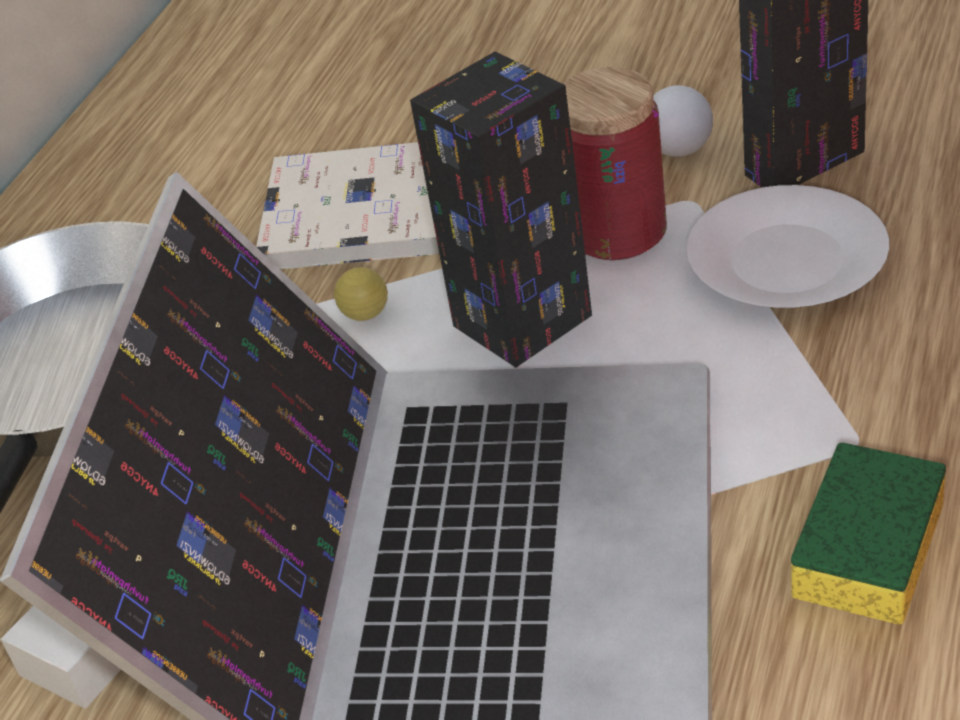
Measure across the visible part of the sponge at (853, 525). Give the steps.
True span ≈ 7.0 cm
Endpoints: (810, 511), (927, 550)
Span in the image = √((927 − 810)² + (550 − 511)²) = 123 px
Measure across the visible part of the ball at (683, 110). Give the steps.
True span ≈ 5.4 cm
Endpoints: (679, 85), (690, 153)
Span in the image = √((690 − 679)² + (153 − 85)²) = 69 px
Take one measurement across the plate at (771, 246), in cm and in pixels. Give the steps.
True span ≈ 14.4 cm
Endpoints: (687, 246), (888, 246)
Span in the image = 888 − 687 = 201 px
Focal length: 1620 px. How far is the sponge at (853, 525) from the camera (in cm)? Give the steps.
Distance from the camera = focal length × true span / span in the image = 1620 × 7.0 / 123 = 92.2 cm
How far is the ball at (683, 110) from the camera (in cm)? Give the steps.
Distance from the camera = focal length × true span / span in the image = 1620 × 5.4 / 69 = 126.8 cm
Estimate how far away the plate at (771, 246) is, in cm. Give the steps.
Distance from the camera = focal length × true span / span in the image = 1620 × 14.4 / 201 = 116.1 cm
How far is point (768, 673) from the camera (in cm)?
92.1
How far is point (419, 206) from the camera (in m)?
1.280
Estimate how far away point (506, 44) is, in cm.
148.2
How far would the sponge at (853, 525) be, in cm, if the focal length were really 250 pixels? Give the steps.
Distance from the camera = focal length × true span / span in the image = 250 × 7.0 / 123 = 14.2 cm
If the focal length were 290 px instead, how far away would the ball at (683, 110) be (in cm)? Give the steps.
Distance from the camera = focal length × true span / span in the image = 290 × 5.4 / 69 = 22.7 cm
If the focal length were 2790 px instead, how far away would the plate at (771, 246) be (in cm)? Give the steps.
Distance from the camera = focal length × true span / span in the image = 2790 × 14.4 / 201 = 199.9 cm
